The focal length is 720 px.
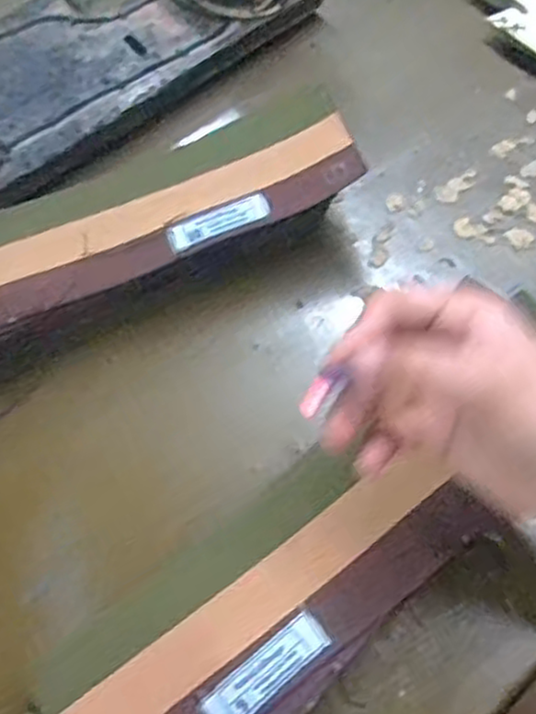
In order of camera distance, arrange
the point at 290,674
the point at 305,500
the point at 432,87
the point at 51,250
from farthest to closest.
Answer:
the point at 432,87
the point at 51,250
the point at 305,500
the point at 290,674

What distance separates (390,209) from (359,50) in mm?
141

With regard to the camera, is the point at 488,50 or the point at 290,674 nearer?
the point at 290,674

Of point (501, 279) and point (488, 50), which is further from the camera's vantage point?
point (488, 50)

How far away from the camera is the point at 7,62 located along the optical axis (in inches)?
19.37

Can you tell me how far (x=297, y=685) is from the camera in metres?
0.304

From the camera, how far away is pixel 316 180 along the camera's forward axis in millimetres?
384

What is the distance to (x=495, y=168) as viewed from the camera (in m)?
0.438

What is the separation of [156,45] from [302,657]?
1.291 feet

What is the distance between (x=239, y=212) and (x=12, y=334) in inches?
5.44

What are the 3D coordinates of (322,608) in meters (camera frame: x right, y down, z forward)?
(0.024, 0.110, 0.319)

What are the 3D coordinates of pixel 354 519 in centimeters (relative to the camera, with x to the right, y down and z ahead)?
(4.0, 7.4, 33.0)

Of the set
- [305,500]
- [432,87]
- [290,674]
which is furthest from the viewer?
[432,87]

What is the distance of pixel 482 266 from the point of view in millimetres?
410

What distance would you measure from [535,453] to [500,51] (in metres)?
0.347

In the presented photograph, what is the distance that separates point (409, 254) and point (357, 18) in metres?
0.209

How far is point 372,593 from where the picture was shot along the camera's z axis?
32.2 centimetres

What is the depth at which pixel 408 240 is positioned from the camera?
0.424 m

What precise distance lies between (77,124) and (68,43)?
0.079 metres

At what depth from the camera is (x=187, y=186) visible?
408 millimetres

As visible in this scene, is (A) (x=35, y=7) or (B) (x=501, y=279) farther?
(A) (x=35, y=7)

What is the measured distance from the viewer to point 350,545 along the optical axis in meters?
0.328

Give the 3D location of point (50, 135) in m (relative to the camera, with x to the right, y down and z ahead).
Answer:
(-0.139, -0.142, 0.459)
